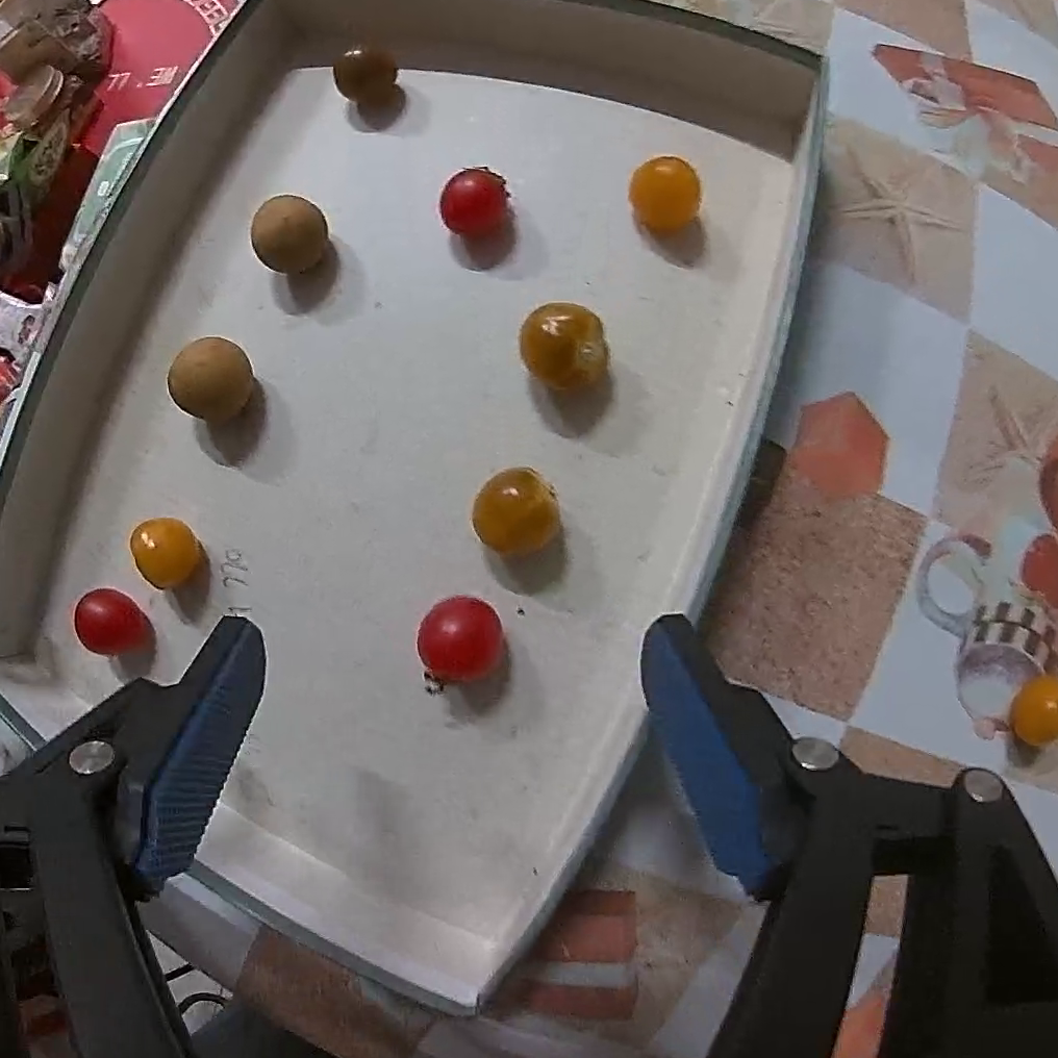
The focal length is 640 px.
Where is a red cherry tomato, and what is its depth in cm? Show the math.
Pixel: (457, 641)
Endpoints: (418, 639), (502, 639)
Size in pixels = 502 − 418 = 84 px
Real size ≈ 2.1 cm
Depth = focal length × real size ÷ size in pixels = 640 × 2.1 ÷ 84 = 16.0 cm
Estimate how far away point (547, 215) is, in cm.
18.5
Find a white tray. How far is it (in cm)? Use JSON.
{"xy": [405, 829], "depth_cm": 16.4}
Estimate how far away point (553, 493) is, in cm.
15.6
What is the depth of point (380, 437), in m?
0.18
